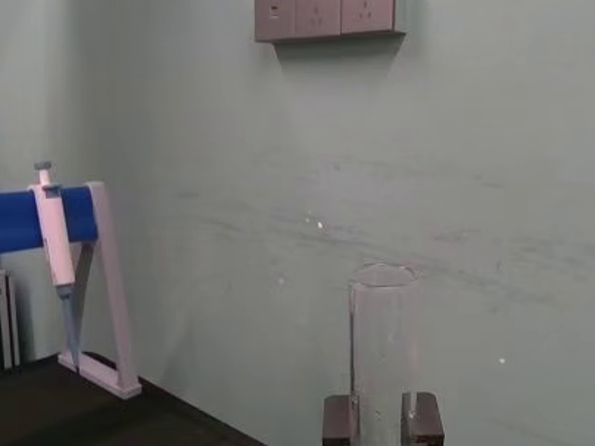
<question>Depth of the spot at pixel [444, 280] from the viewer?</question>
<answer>The distance from the camera to the spot at pixel [444, 280] is 31.5 inches.</answer>
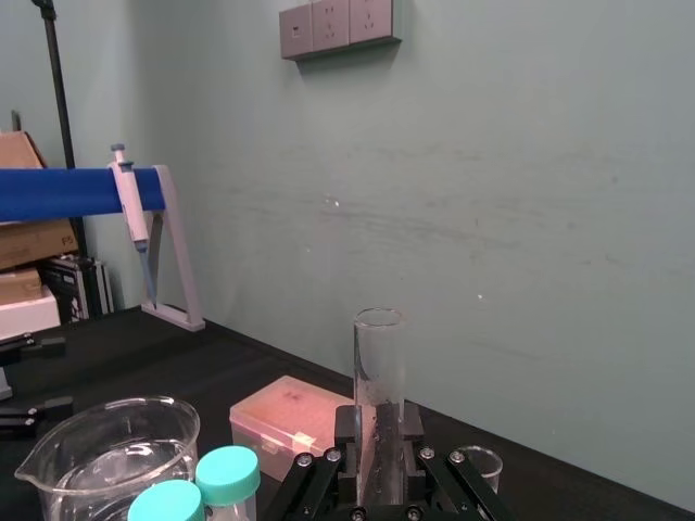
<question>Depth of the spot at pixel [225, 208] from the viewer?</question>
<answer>The distance from the camera to the spot at pixel [225, 208] is 44.4 inches.</answer>
